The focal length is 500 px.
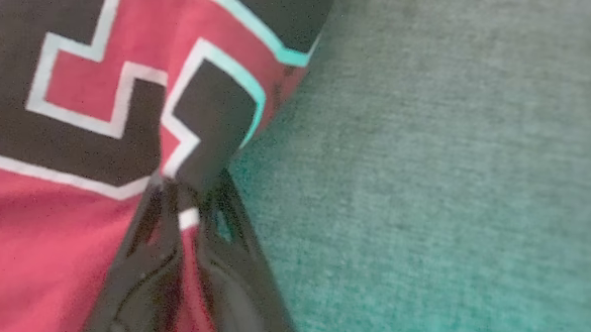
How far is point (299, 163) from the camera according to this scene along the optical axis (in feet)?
0.352

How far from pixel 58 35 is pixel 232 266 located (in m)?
0.058

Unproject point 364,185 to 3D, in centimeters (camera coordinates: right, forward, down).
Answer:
(1.3, 10.5, 0.4)

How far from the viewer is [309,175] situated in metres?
0.106

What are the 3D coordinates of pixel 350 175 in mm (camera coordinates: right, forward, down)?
(10, 106, 2)

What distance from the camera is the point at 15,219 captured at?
0.089 metres

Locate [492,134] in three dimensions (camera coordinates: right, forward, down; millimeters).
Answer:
(37, 107, -6)

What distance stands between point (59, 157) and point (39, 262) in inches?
0.81

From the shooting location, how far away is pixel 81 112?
0.304 ft

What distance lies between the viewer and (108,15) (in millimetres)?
92

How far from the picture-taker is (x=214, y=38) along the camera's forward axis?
3.34 inches

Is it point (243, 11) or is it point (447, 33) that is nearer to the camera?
point (243, 11)

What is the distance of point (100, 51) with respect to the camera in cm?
9.3

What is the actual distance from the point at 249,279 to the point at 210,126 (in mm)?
27

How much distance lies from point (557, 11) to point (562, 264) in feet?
0.172

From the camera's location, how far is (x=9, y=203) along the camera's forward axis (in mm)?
88

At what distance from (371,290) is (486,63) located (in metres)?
0.052

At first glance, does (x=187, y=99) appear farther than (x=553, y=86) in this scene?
No

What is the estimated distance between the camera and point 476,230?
0.101m

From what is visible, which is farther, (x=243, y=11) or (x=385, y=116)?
(x=385, y=116)
